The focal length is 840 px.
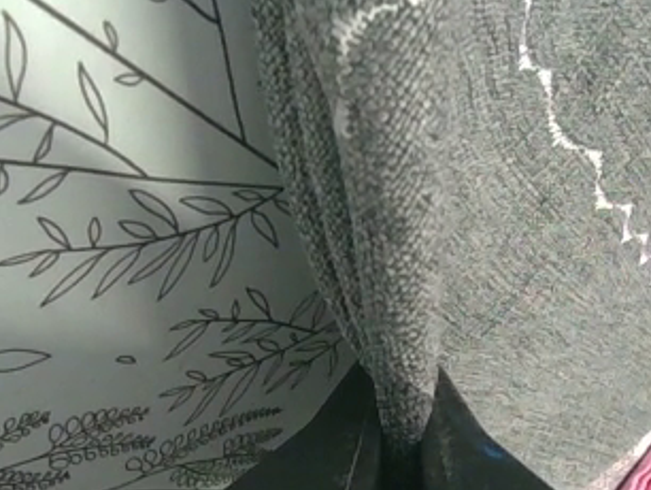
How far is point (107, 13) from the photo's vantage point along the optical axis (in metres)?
0.087

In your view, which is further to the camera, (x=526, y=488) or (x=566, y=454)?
(x=566, y=454)

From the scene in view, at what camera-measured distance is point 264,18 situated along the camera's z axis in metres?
0.097

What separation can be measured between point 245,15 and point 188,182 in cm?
2.1

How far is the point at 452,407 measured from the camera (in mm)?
113

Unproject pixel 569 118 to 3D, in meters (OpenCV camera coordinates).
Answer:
(0.040, -0.021, 0.134)

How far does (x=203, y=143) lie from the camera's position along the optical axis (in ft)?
0.341

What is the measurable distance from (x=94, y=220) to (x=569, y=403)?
0.148 metres

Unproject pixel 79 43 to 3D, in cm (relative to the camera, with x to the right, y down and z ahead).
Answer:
(-2.4, -2.0, 8.7)

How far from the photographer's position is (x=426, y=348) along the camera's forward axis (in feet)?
0.375

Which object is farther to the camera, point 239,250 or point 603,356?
point 603,356

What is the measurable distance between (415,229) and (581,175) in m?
0.057

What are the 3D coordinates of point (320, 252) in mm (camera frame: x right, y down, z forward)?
(-1, 1, 120)

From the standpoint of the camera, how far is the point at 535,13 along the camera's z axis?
0.115 m

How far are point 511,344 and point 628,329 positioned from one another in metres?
0.055

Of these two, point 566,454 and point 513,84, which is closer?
point 513,84

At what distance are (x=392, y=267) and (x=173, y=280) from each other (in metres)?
0.030

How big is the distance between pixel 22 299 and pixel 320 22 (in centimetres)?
4.6

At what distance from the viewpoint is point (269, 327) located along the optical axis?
13.1 centimetres

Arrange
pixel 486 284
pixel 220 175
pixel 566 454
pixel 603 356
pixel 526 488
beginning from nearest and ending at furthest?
1. pixel 526 488
2. pixel 220 175
3. pixel 486 284
4. pixel 603 356
5. pixel 566 454

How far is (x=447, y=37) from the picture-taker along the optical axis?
0.340ft

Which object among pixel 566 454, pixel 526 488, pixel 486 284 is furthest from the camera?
pixel 566 454

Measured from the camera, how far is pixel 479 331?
155mm
